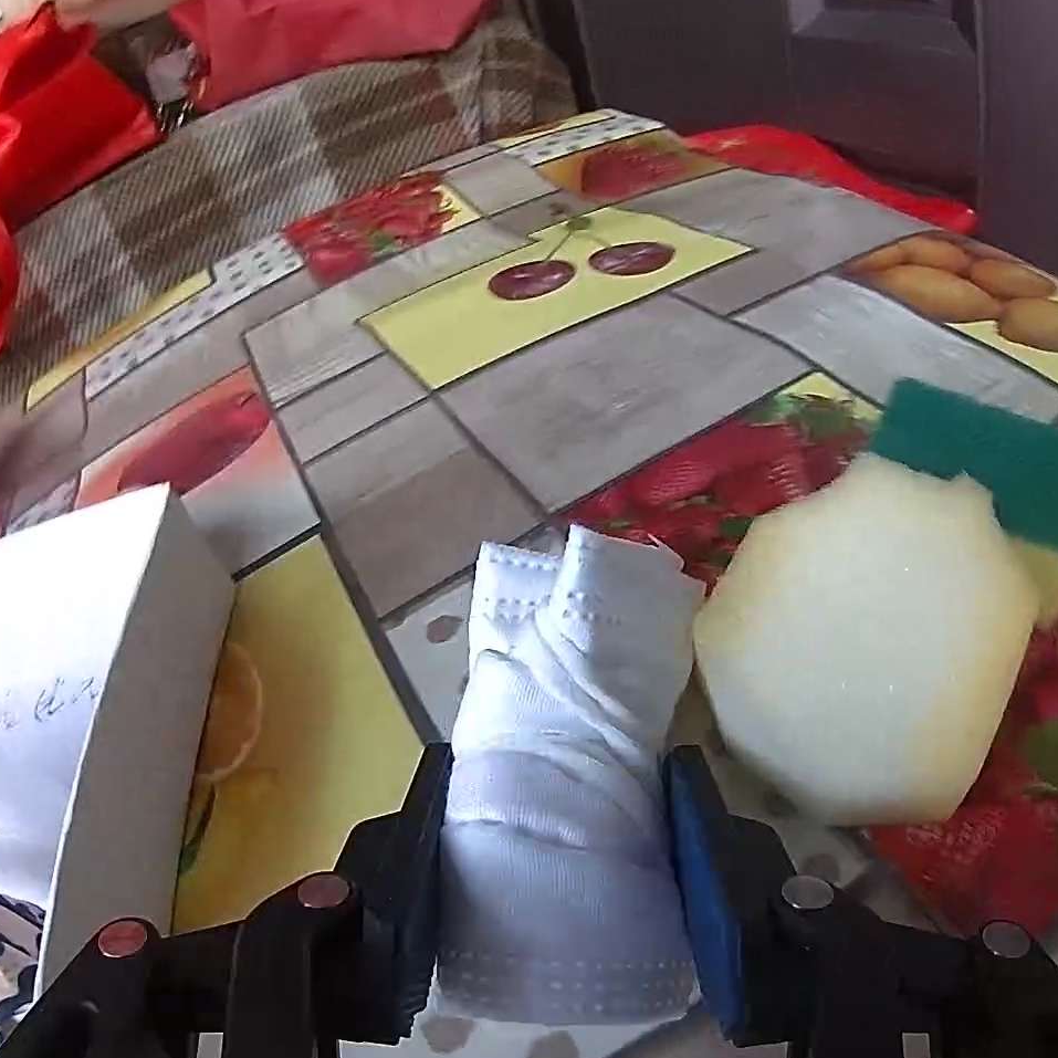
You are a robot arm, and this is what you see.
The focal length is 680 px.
### As the camera sees it, how much left or right, up or down, and forward or back does the pale foam sponge located at <868, 645> need to travel to get to the white folded cloth located at <569, 678>? (in inches) A rough figure will do.
Left 2 in; down 0 in; back 0 in

### Is the pale foam sponge to the right of the white open box located at <149, 589> or to the left of it, in the image?
Right

### Is the white folded cloth located at <569, 678> narrow enough to go between the gripper's fingers at their full opening of 0.7 in?
No

